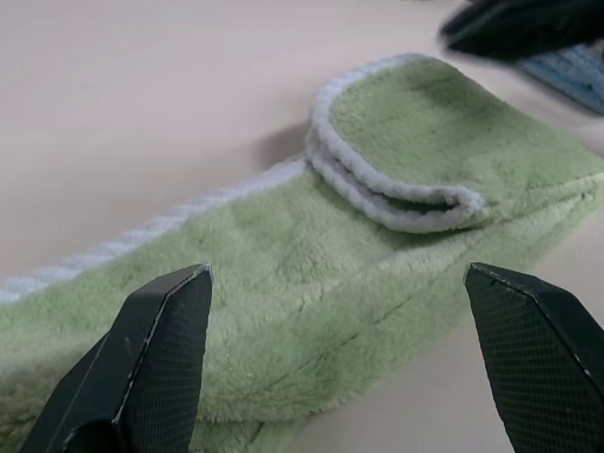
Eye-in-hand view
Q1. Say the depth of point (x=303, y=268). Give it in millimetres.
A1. 161

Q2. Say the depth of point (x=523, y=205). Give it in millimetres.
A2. 185

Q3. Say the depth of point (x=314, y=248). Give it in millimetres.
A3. 169

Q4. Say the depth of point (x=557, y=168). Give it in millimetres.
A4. 200

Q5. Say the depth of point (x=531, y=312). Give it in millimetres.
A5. 77

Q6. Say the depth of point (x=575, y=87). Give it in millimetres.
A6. 346

